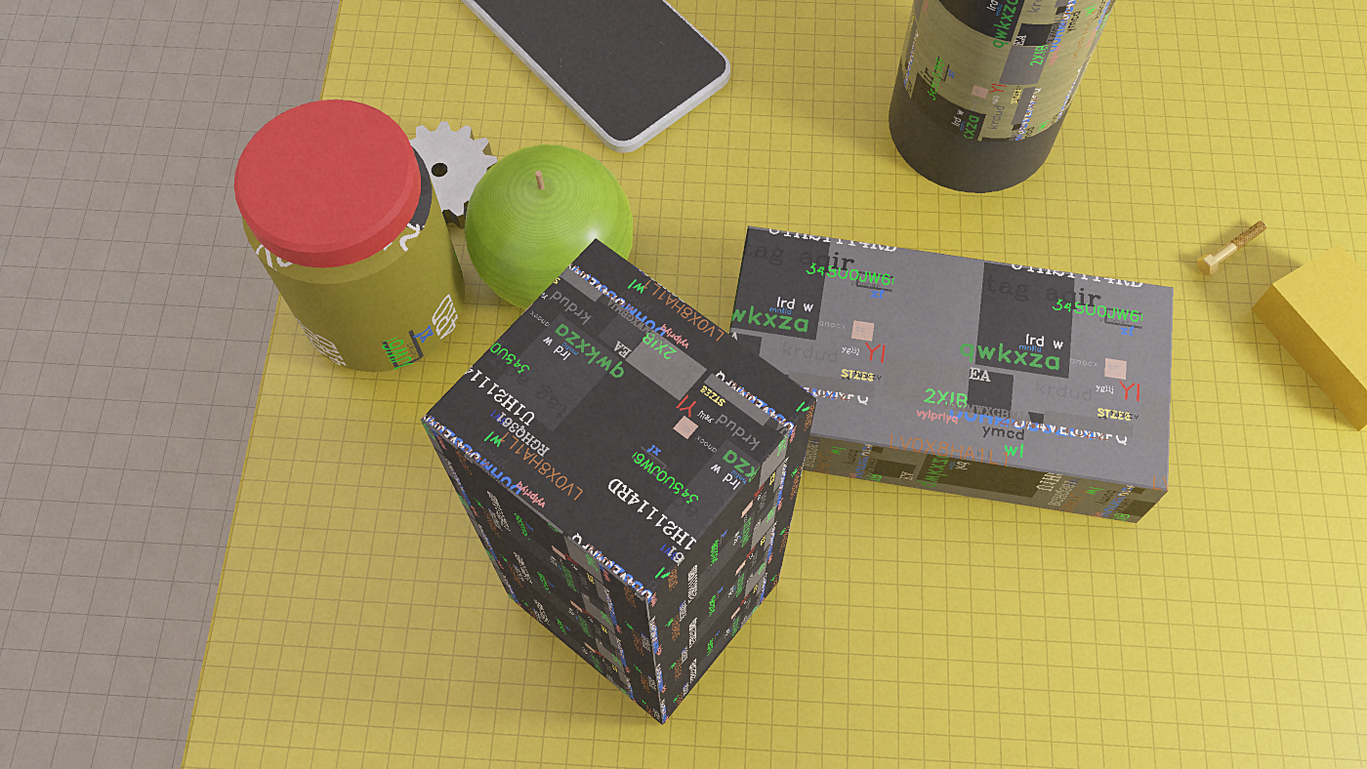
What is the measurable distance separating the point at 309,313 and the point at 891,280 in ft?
0.75

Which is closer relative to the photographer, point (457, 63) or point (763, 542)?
point (763, 542)

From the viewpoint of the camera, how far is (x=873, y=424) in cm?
50.5

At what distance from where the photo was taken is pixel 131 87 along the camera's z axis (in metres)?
1.44

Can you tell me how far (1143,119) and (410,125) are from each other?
33.7 cm

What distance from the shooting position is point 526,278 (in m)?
0.53

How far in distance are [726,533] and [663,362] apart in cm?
5.1

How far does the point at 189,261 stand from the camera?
134.8cm

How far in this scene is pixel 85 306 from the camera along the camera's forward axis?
132.7 centimetres

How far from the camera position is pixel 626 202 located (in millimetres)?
544

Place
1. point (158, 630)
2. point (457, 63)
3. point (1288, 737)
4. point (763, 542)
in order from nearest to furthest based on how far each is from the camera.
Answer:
1. point (763, 542)
2. point (1288, 737)
3. point (457, 63)
4. point (158, 630)

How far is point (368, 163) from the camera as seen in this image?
48.0 centimetres

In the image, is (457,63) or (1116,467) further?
(457,63)

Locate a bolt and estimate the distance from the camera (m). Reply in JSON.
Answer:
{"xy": [1228, 249], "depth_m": 0.574}

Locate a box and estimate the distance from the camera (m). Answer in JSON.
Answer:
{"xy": [627, 473], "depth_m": 0.344}

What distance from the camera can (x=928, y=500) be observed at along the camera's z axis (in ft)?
1.76

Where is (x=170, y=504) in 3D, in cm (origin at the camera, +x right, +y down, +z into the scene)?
(-48.1, 11.2, 124.2)

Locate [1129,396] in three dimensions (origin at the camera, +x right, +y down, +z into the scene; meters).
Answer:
(0.171, 0.005, 0.509)

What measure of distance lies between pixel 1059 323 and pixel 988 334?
0.03 metres
